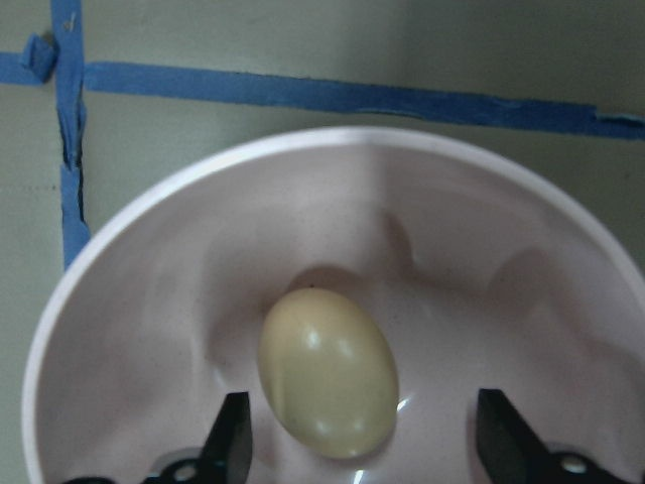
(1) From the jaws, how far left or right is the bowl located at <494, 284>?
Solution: 4 cm right
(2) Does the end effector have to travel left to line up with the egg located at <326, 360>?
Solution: yes
